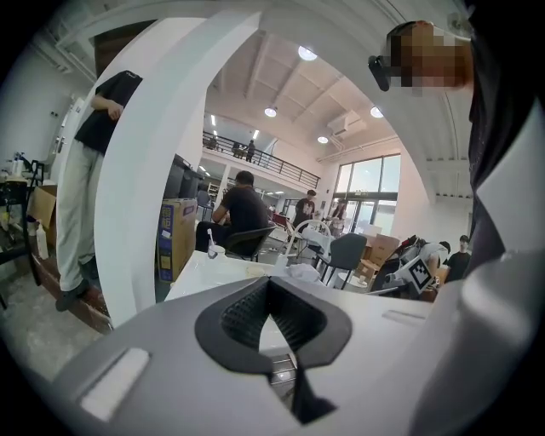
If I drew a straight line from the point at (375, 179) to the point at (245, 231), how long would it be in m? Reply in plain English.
roughly 6.06 metres
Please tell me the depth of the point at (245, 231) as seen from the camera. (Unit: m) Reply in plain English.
About 0.99 metres.
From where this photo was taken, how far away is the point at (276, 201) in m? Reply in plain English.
About 7.04 metres.
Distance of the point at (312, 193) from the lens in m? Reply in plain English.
Estimated at 3.28 metres.
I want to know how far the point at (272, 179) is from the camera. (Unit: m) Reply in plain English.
Its depth is about 6.48 metres.
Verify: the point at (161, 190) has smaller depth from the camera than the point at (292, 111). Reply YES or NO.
YES.
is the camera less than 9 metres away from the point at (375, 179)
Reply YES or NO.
YES.
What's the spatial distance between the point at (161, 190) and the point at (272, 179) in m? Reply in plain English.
Straight line: 6.25 metres.
